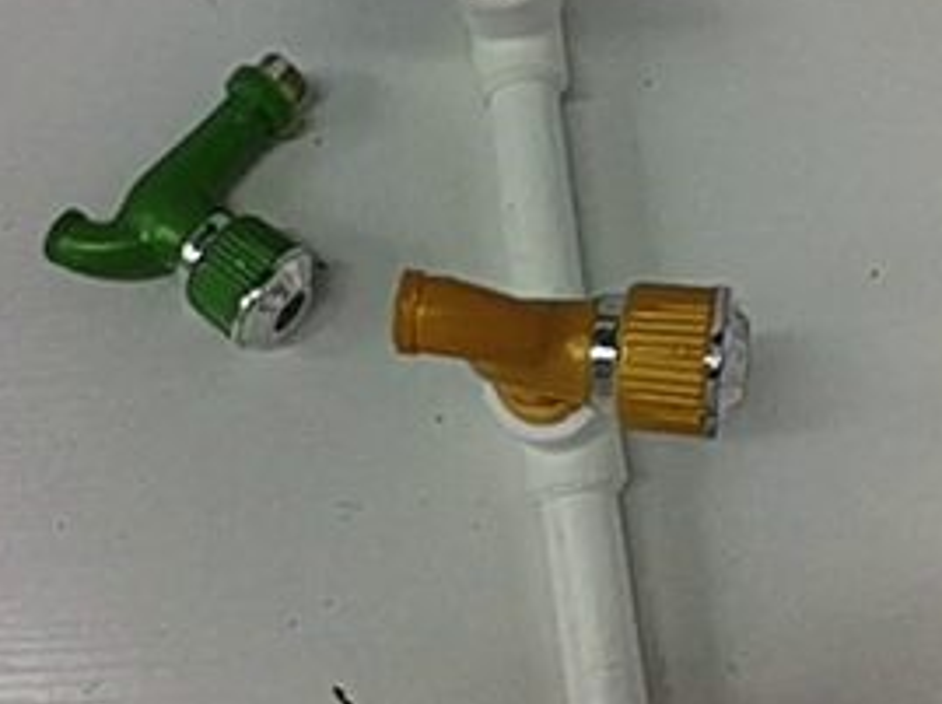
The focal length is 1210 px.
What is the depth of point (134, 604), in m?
0.356
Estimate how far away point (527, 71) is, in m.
0.429
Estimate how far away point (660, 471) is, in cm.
42.2
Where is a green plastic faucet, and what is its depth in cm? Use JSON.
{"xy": [253, 281], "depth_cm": 36.8}
